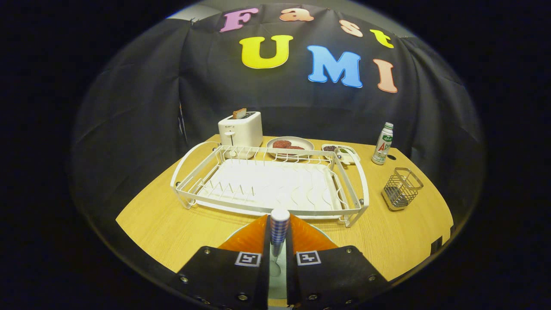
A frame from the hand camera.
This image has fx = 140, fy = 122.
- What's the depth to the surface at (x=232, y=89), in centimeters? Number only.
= 68.2
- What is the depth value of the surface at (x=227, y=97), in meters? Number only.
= 0.705
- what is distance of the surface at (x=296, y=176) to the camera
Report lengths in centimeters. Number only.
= 40.9
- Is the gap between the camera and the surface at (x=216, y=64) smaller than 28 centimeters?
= no
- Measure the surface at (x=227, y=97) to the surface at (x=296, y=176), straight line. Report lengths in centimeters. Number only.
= 66.3
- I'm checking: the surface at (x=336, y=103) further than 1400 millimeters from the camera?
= no
